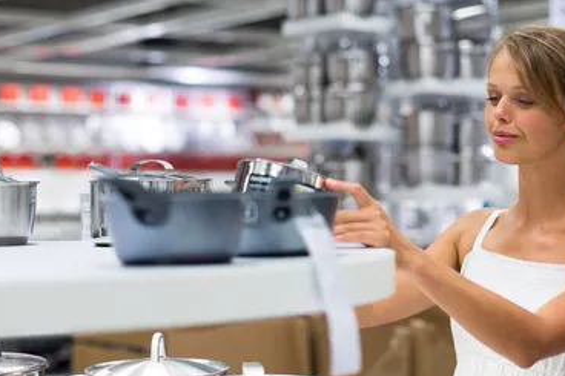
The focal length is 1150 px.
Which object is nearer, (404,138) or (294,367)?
(294,367)

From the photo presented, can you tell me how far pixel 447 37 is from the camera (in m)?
5.95

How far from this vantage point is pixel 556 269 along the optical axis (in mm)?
2322

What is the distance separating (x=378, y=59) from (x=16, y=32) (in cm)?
835

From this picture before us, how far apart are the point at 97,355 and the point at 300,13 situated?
212 cm

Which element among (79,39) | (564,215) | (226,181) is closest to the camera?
(226,181)

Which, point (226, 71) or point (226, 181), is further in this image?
point (226, 71)

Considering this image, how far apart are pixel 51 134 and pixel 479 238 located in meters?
13.1

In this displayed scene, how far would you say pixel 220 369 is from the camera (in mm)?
1830

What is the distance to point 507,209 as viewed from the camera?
2.55 m

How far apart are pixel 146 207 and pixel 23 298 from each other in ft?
0.60

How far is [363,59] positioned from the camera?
19.7ft

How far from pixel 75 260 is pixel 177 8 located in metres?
11.2

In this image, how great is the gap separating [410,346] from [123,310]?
3.69m

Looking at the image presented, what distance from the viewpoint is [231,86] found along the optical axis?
58.8ft

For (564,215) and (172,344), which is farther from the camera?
(172,344)

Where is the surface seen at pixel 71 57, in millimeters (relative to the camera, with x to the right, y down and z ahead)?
(-2947, -1823, 16099)

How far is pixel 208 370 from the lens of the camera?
71.8 inches

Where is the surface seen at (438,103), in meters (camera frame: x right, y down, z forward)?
(0.86, -0.46, 6.30)

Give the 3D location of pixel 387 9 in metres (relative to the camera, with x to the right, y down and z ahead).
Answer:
(0.60, -1.01, 6.49)

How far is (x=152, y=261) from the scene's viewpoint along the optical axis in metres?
1.20

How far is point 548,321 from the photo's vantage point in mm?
2109

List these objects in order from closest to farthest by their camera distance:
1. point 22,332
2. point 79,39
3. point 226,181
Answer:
1. point 22,332
2. point 226,181
3. point 79,39
